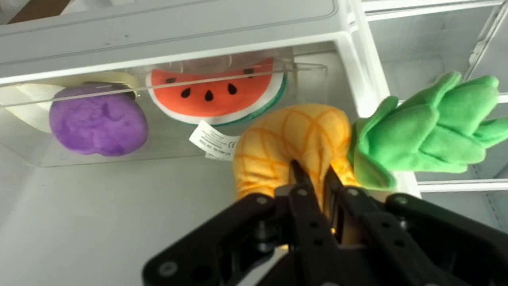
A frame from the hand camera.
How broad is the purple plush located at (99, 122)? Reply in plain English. Around 5.3cm across.
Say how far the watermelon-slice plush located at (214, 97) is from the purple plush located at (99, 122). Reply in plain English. About 10.5cm, straight-line.
